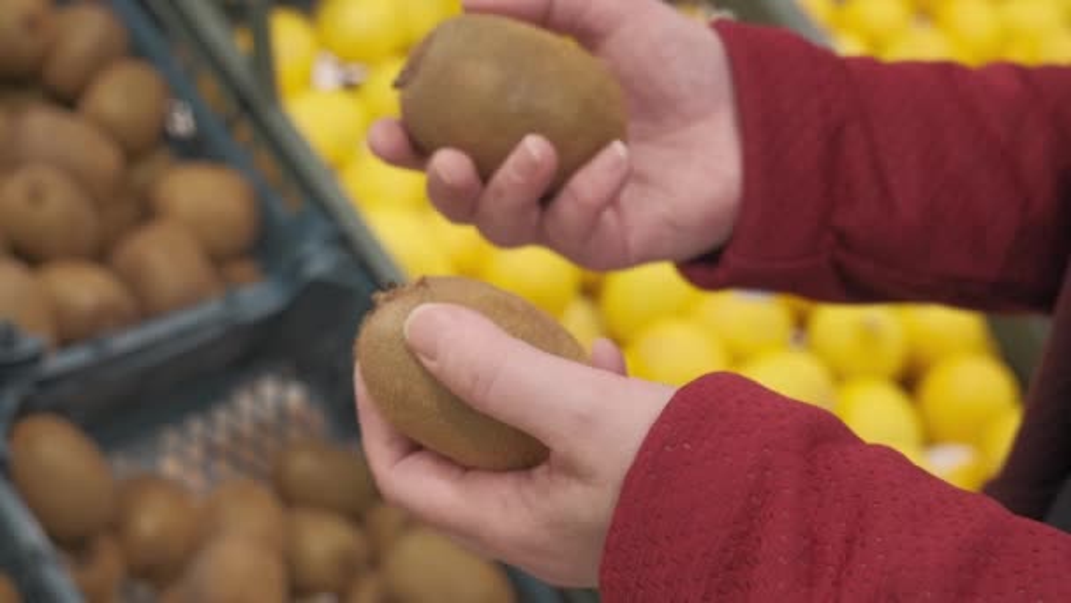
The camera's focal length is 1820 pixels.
Depth to the kiwi fruit at pixel (508, 94), please. No need to be exact. around 64 cm
Width across the kiwi fruit at pixel (508, 94), please. No need to be exact. around 6 cm
Jaw opening for the lemon at pixel (966, 397)? No need to be exact. around 5 cm
